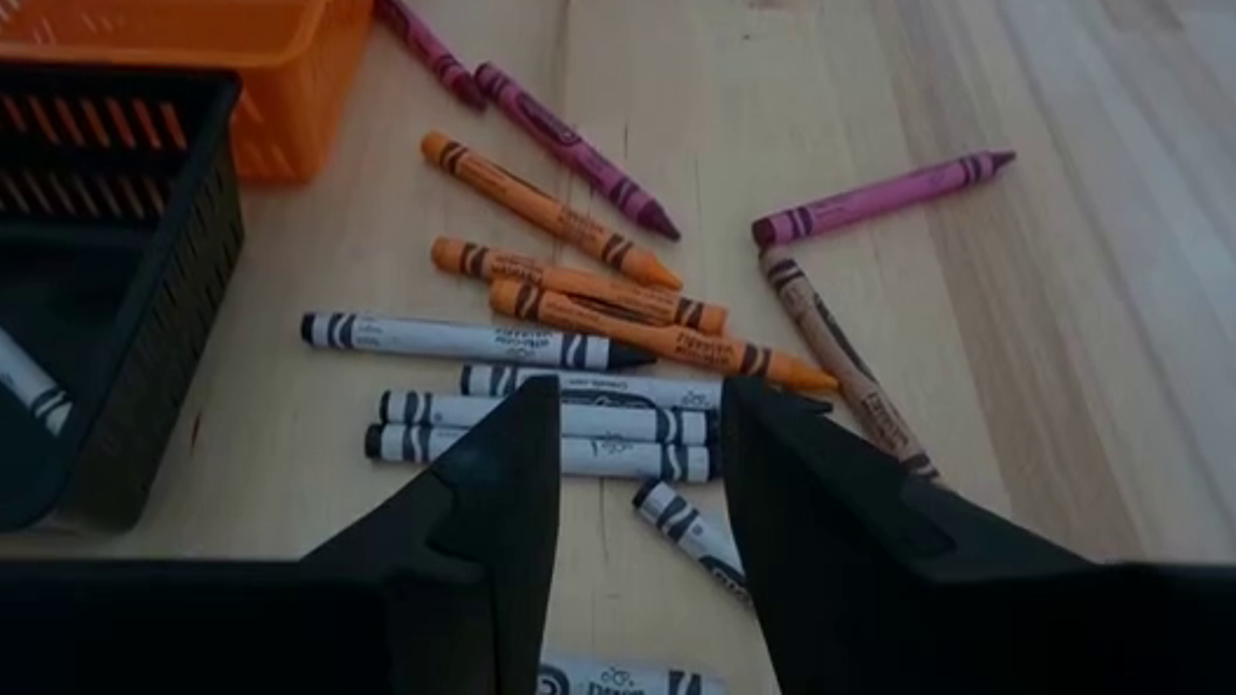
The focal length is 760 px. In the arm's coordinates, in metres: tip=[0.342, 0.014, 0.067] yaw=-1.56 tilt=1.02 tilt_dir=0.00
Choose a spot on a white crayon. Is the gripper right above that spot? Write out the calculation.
White crayon: at (612, 459)
Going straight down, the gripper lands at: (611, 568)
Gap right in the image: about 0.000 m
Gap up in the image: about 0.024 m
Image right, in the arm's axes = (cos(yaw), sin(yaw)) = (cos(-1.56), sin(-1.56)) = (0.011, -1.000)
Image up, in the arm's axes = (-sin(yaw), cos(yaw)) = (1.000, 0.011)
Move = gap right * image right + gap up * image up = 0.000 * (0.011, -1.000) + 0.024 * (1.000, 0.011) = (0.024, 0.000) m
New position = tip + move = (0.342, 0.014) + (0.024, 0.000) = (0.366, 0.014) m
Length of the move = sqrt(0.024^2 + 0.000^2) = 0.024 m
Lined up (within 0.02 m)? 0.024 >= 0.02, so no
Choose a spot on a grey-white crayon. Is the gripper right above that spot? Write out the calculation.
Grey-white crayon: at (408, 406)
Going straight down, the gripper lands at: (611, 568)
Gap right in the image: about -0.049 m
Gap up in the image: about 0.037 m
Image right, in the arm's axes = (cos(yaw), sin(yaw)) = (cos(-1.56), sin(-1.56)) = (0.011, -1.000)
Image up, in the arm's axes = (-sin(yaw), cos(yaw)) = (1.000, 0.011)
Move = gap right * image right + gap up * image up = -0.049 * (0.011, -1.000) + 0.037 * (1.000, 0.011) = (0.036, 0.049) m
New position = tip + move = (0.342, 0.014) + (0.036, 0.049) = (0.378, 0.063) m
Length of the move = sqrt(0.036^2 + 0.049^2) = 0.061 m
Lined up (within 0.02 m)? 0.061 >= 0.02, so no
